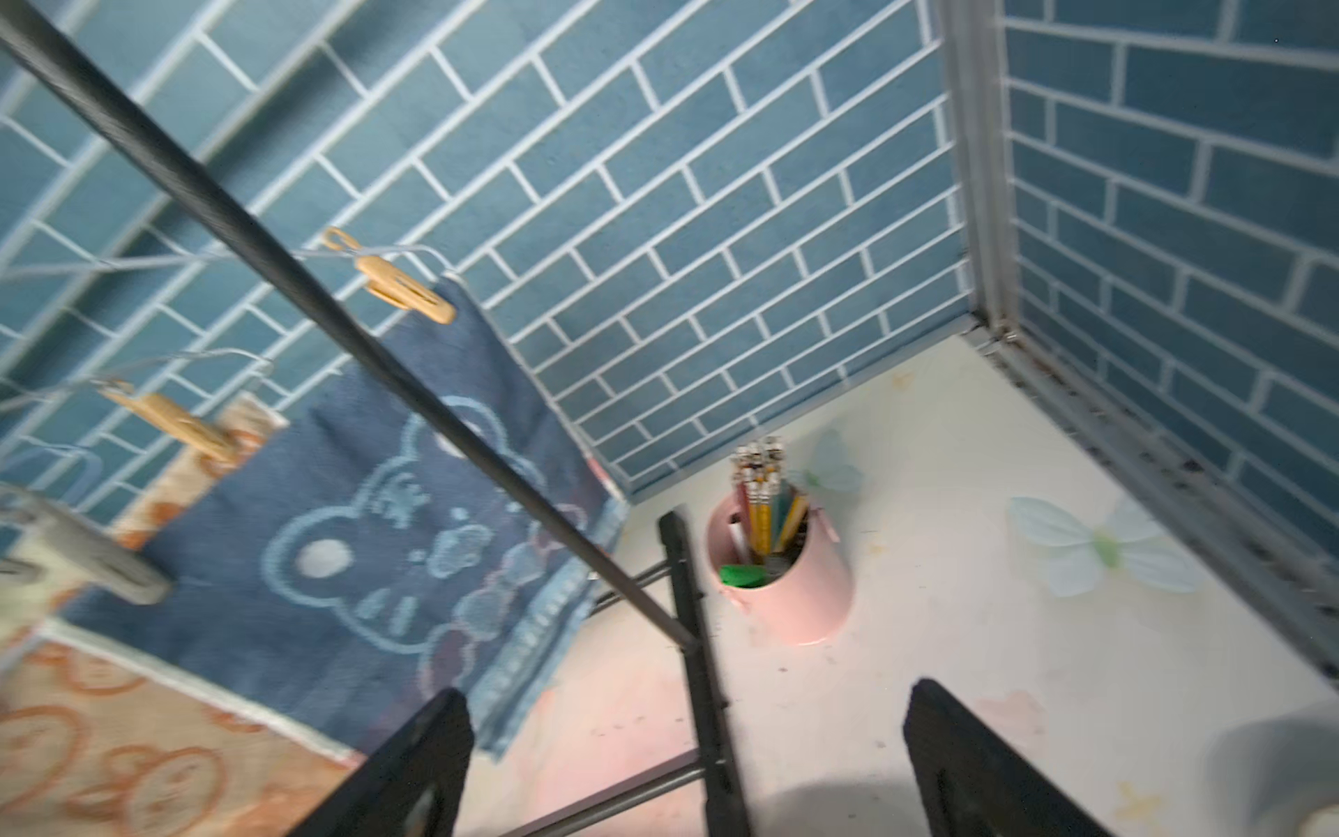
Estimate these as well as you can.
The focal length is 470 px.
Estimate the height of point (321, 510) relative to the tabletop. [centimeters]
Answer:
33.1 centimetres
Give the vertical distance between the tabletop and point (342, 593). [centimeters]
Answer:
29.2 centimetres
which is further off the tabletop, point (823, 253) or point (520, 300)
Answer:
Point (520, 300)
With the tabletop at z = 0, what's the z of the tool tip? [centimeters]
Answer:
33.3 centimetres
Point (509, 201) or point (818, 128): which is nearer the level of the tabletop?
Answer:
Point (818, 128)
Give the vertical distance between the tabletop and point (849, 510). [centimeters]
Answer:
0.0 centimetres
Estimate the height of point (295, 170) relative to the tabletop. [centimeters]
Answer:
46.3 centimetres
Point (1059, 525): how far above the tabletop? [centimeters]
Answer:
0.0 centimetres
